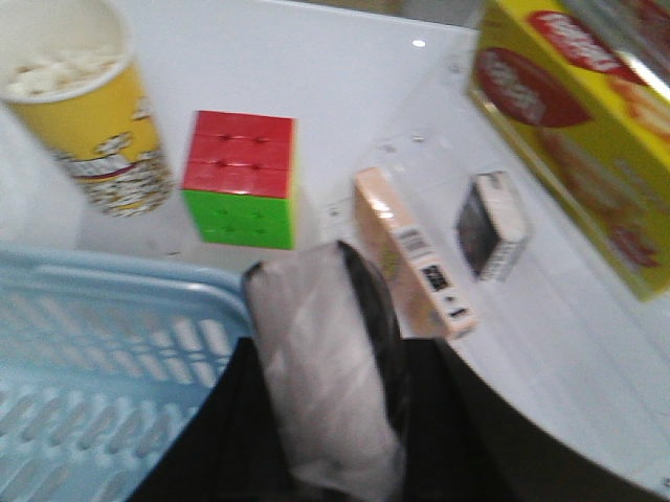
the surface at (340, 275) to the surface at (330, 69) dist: 56 centimetres
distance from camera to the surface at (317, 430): 9 centimetres
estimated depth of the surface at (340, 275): 10 centimetres
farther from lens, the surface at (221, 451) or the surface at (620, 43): the surface at (620, 43)
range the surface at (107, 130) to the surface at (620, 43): 35 centimetres
